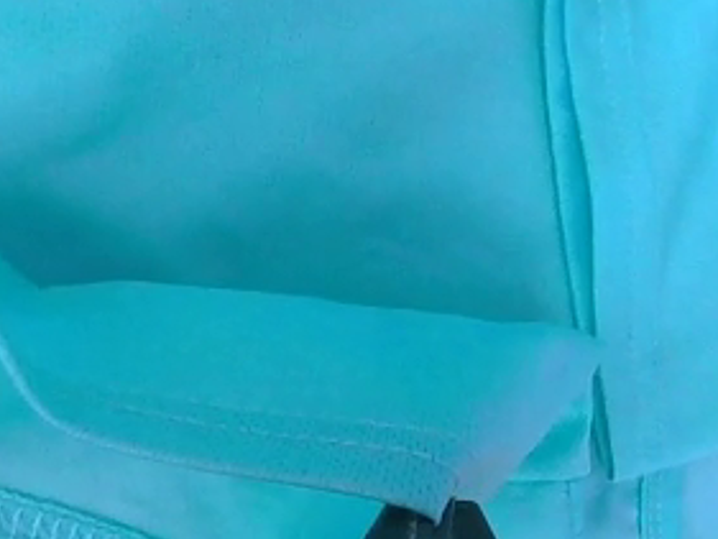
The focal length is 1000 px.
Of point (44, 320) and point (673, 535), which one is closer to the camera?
point (44, 320)

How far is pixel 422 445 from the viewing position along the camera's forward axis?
158mm

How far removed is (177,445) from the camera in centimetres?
16.2

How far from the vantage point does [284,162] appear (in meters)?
0.228

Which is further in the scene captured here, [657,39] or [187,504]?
[657,39]

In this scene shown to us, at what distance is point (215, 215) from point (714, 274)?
123 mm

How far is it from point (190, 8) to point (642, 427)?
0.145 meters

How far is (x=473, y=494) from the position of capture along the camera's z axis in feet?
0.510

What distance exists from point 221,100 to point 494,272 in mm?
73

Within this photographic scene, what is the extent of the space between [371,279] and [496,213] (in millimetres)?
34

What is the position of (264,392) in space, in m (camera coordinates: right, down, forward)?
(-0.016, 0.021, 0.173)

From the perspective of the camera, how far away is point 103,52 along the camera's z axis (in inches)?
8.59

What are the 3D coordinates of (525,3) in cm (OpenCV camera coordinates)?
(3.8, -5.9, 23.2)

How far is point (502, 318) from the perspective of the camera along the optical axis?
0.242 m

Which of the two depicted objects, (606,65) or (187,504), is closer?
(187,504)

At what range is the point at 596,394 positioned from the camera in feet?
0.819

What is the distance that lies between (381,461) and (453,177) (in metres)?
0.098

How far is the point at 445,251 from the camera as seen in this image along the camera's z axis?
0.237m

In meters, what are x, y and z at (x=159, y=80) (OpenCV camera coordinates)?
(-0.041, -0.039, 0.221)

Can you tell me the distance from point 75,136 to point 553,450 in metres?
0.132

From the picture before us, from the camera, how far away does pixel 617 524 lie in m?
0.254

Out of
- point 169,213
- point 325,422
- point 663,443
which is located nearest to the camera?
point 325,422

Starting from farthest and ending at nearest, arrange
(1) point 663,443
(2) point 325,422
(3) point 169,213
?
(1) point 663,443, (3) point 169,213, (2) point 325,422
